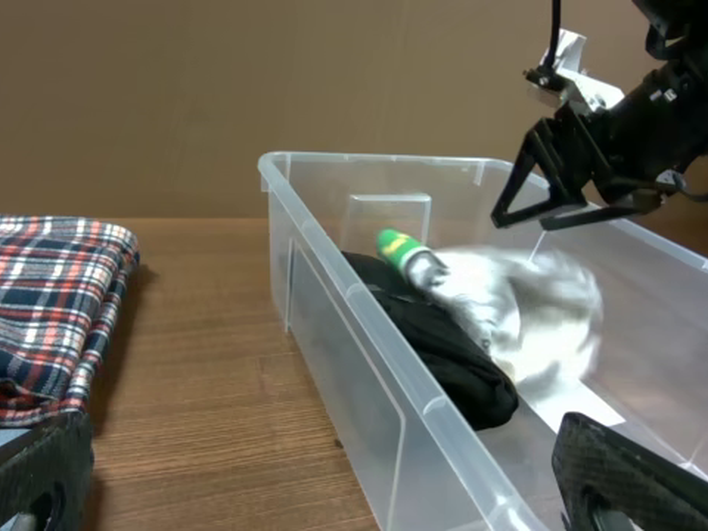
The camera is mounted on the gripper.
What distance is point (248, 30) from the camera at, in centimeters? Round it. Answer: roughly 51 cm
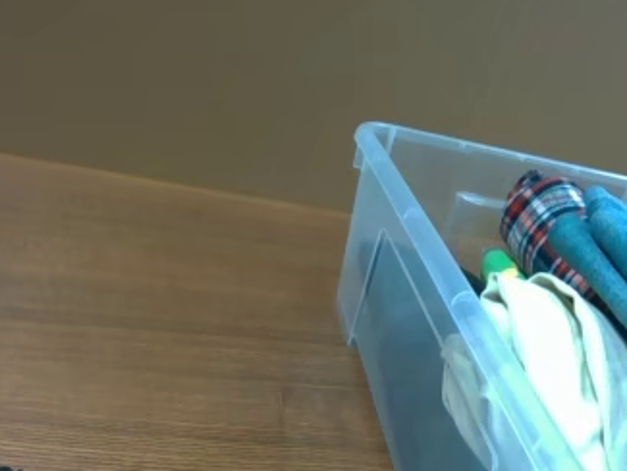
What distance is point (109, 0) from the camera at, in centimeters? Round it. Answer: roughly 52 cm
